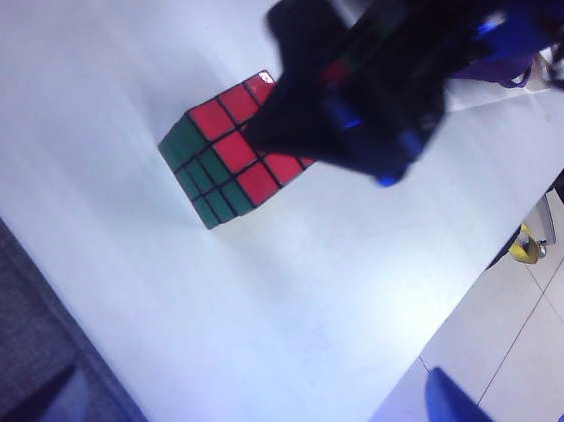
the cube at (227, 178) left-right relation to gripper = left
the cube at (227, 178) camera range (centimetres) = 22.1
